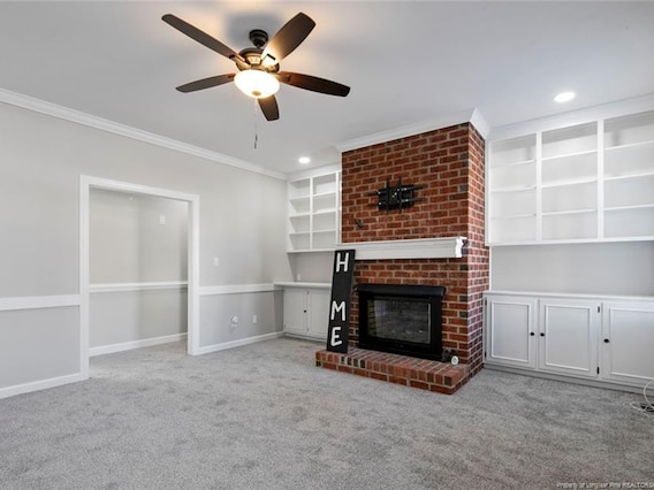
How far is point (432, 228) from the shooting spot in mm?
4043

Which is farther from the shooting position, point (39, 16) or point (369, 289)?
point (369, 289)

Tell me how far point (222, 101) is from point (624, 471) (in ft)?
13.0

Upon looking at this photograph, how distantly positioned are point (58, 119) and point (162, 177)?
1185 millimetres

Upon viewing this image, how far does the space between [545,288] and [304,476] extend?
3.29 metres

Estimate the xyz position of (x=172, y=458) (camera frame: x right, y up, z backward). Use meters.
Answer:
(-0.94, -1.30, -2.24)

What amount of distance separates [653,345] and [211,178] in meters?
5.05

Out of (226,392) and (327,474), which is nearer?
(327,474)

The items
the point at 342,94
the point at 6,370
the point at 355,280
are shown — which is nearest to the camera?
the point at 342,94

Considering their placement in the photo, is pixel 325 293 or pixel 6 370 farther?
pixel 325 293

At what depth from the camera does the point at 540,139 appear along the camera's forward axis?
4.03 metres

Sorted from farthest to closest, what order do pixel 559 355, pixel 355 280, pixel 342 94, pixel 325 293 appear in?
pixel 325 293, pixel 355 280, pixel 559 355, pixel 342 94

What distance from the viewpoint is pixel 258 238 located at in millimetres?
5758

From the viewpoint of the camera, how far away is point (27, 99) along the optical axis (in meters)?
3.32

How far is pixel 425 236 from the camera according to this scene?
4.08 metres

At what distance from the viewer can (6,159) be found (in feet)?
10.6

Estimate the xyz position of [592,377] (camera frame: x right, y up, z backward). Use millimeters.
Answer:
(2483, -1247, -3629)

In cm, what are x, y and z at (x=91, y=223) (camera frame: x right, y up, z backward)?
(-318, 29, -494)

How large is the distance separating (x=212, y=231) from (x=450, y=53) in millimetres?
3586

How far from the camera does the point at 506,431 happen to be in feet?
8.73

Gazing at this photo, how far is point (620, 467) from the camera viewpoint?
223 centimetres

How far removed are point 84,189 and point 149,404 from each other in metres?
2.25

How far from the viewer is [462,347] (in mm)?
3797
